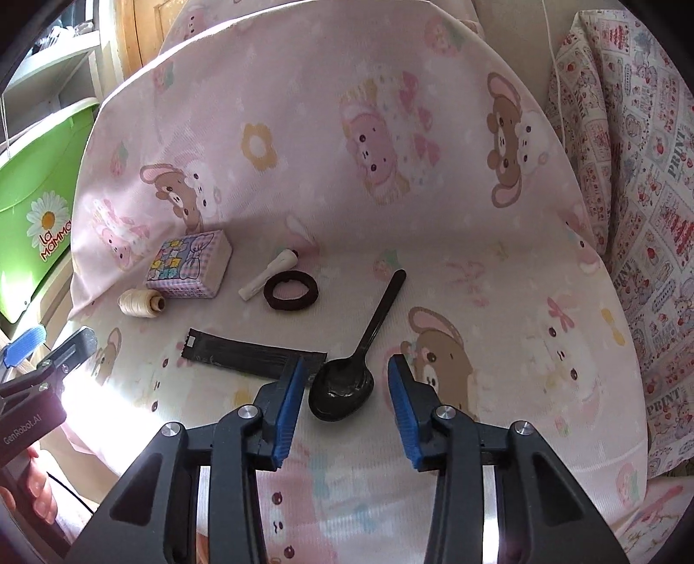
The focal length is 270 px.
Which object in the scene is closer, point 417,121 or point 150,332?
point 417,121

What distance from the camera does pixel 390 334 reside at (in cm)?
15.7

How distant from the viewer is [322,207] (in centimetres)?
18.5

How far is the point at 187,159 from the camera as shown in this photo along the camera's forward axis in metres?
0.161

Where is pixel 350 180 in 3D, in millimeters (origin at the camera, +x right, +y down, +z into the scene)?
(2, -76, 169)

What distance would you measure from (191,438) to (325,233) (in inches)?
6.51

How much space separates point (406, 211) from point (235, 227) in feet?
0.448

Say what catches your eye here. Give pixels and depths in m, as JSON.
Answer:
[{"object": "wrapper", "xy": [251, 358], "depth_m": 0.148}, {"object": "black spoon", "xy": [342, 386], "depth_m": 0.129}]

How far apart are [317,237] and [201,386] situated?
0.444 ft

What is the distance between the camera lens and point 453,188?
0.556ft

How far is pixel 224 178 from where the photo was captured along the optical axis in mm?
174

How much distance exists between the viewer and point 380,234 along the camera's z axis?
19.7 cm

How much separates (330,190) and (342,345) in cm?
10.4

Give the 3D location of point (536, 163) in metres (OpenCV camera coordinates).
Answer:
(0.149, -0.102, 0.152)

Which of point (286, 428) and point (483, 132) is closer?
point (286, 428)

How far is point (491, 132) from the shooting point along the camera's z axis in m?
0.136

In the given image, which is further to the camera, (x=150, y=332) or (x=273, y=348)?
(x=150, y=332)

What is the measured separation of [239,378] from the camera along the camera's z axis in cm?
14.5
